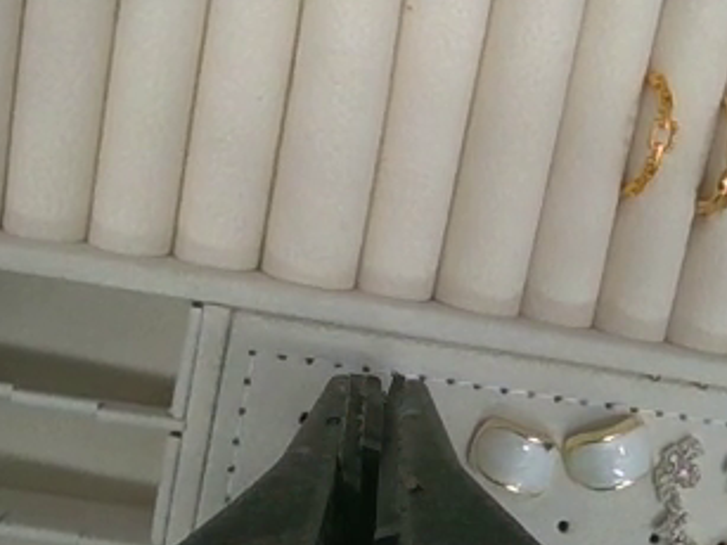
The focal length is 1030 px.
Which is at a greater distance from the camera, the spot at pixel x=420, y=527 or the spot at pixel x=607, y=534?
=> The spot at pixel x=607, y=534
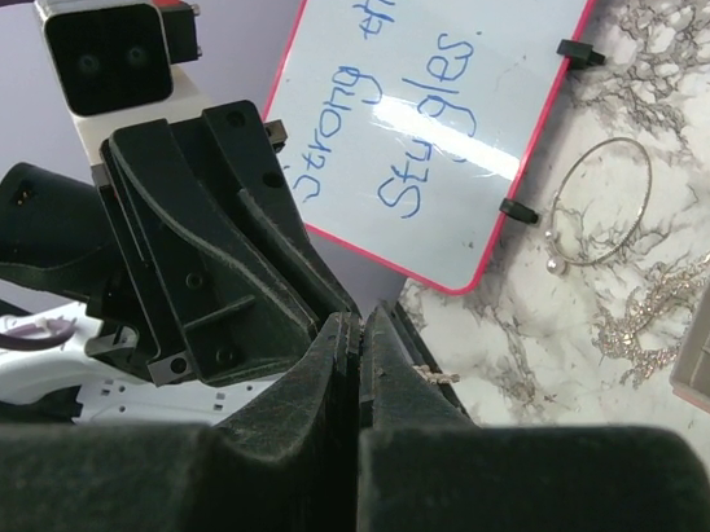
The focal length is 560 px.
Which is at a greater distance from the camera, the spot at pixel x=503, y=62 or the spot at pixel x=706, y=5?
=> The spot at pixel x=503, y=62
